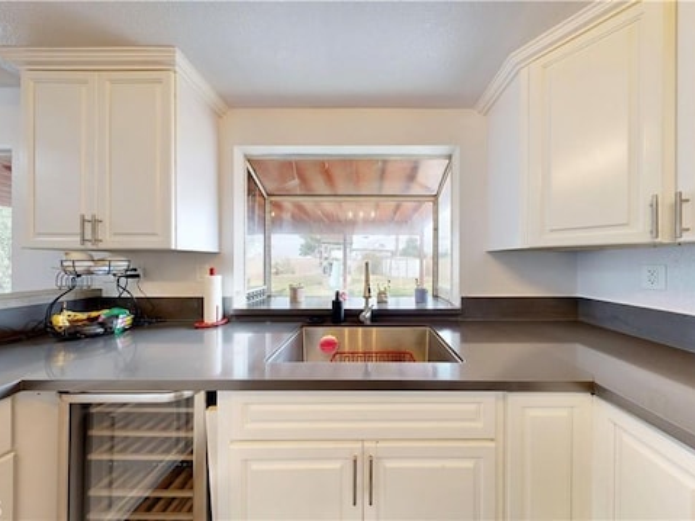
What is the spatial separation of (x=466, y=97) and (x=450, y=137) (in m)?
0.21

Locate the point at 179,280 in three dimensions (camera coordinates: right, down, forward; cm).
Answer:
(-95, 11, 192)

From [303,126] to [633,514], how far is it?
6.69ft

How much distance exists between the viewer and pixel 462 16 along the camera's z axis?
1.16 meters

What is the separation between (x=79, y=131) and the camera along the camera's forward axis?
1501 millimetres

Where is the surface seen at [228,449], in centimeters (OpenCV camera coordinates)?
(-36, 58, 102)

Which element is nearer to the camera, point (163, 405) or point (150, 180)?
point (163, 405)

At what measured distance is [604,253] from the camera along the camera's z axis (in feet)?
5.13

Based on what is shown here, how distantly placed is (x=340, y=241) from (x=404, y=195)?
0.56 metres

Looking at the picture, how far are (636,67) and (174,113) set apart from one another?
1792 millimetres

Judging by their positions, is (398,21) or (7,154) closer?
(398,21)

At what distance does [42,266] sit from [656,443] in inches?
109

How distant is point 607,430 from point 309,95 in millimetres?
1846

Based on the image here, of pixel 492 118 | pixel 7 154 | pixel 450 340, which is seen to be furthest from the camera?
pixel 7 154

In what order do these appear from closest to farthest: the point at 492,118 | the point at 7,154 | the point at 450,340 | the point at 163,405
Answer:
the point at 163,405 → the point at 450,340 → the point at 492,118 → the point at 7,154

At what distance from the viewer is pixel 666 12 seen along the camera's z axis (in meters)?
0.96

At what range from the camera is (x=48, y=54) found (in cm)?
147

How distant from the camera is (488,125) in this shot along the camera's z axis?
175 centimetres

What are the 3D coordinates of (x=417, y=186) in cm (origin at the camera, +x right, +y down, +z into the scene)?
(50, -52, 225)

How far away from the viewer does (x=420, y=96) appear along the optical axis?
5.53ft

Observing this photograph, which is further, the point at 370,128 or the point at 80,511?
the point at 370,128

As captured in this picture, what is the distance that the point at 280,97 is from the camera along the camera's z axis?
1759 millimetres

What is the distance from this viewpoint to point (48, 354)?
4.20ft
